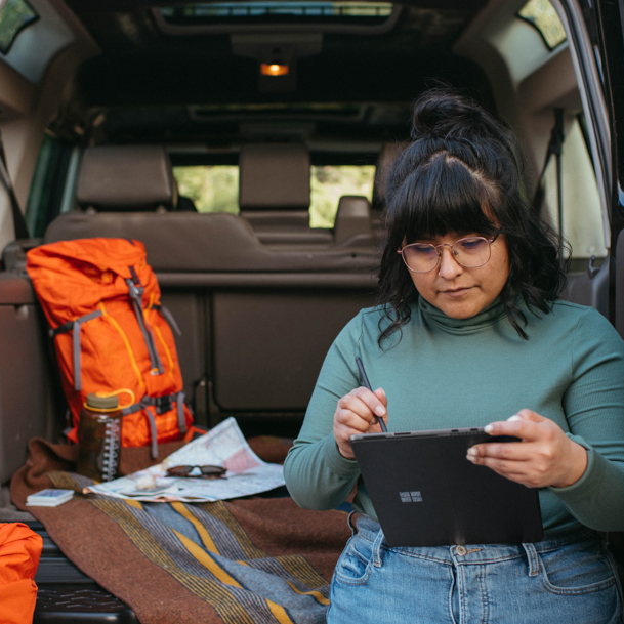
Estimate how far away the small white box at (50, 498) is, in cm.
180.4
